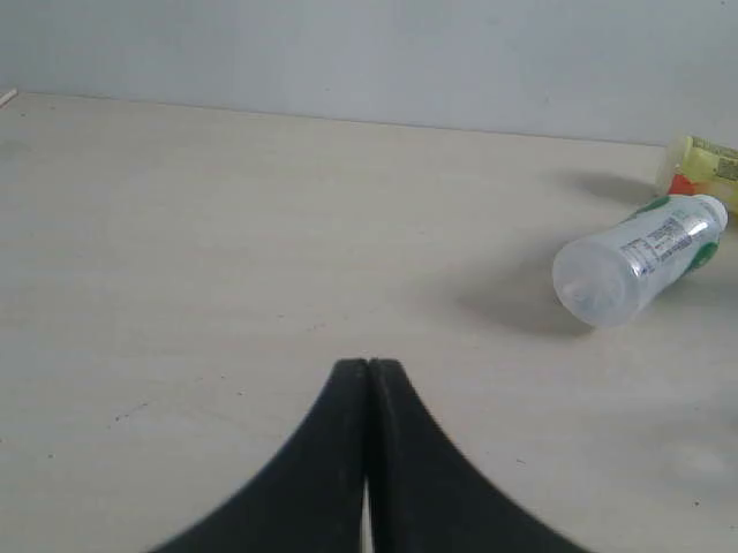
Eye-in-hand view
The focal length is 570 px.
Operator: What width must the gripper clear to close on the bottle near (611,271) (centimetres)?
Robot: 5.5 cm
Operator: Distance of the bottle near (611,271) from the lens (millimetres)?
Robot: 375 mm
